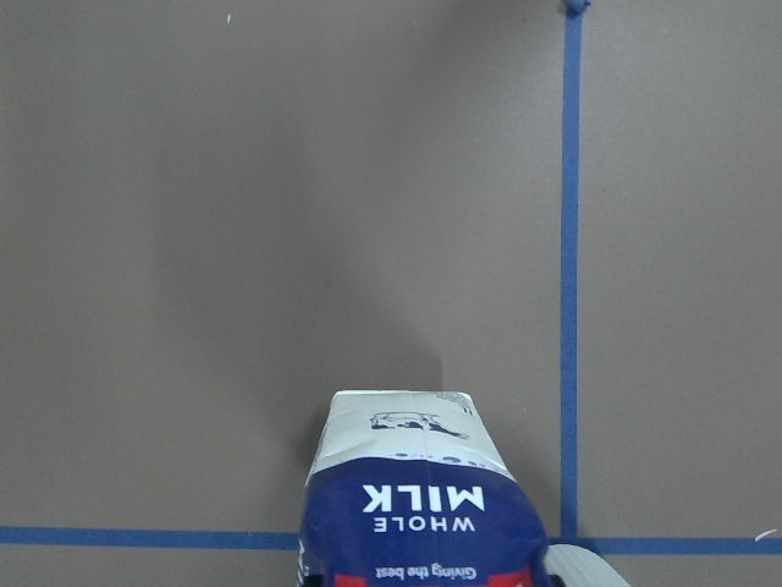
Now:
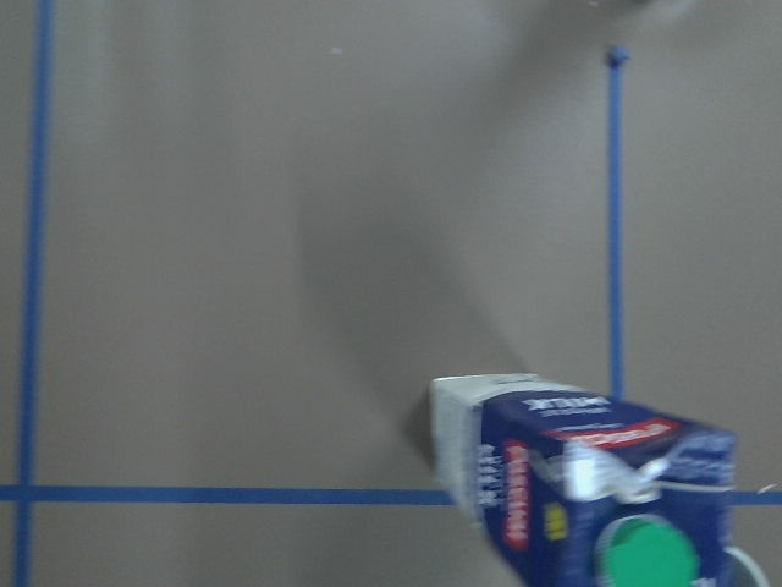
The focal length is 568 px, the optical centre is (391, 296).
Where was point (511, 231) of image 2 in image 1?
[435, 215]
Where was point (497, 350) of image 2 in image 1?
[416, 359]
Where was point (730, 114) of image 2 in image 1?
[723, 63]
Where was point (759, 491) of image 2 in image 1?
[754, 537]
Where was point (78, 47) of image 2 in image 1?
out of view
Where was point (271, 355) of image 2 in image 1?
[143, 363]
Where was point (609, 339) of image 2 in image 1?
[557, 347]
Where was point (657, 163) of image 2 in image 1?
[625, 127]
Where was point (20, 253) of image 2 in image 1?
out of view
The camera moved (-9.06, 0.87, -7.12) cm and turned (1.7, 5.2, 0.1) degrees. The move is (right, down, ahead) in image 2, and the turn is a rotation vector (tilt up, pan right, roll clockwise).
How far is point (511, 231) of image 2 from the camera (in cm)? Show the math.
Match in image 1: (435, 215)
Lens distortion: small
Corrected for the turn = (435, 215) rotated by (-1.7, -5.2, -0.1) degrees = (383, 232)
Disparity in x = 383 - 511 = -128 px
Pixels from centre = 383 - 391 = -8 px
Depth = (focal length * move right - pixels from centre * move ahead) / disparity = (568 * (-9.06) - (-8) * (-7.12)) / (-128) = (-5146.08 - 56.96) / (-128) = -5203.04 / (-128) = 40.6 cm
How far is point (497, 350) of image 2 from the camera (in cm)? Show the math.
Match in image 1: (416, 359)
Lens distortion: small
Corrected for the turn = (416, 359) rotated by (-1.7, -5.2, -0.1) degrees = (365, 376)
Disparity in x = 365 - 497 = -132 px
Pixels from centre = 365 - 391 = -26 px
Depth = (focal length * move right - pixels from centre * move ahead) / disparity = (568 * (-9.06) - (-26) * (-7.12)) / (-132) = (-5146.08 - 185.12) / (-132) = -5331.2 / (-132) = 40.4 cm
